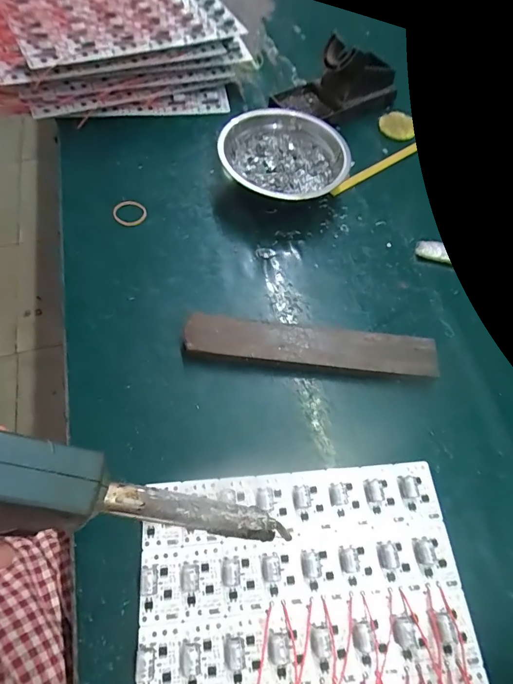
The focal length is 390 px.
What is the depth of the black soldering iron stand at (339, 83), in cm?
45.1
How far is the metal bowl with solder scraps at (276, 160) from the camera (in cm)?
38.2
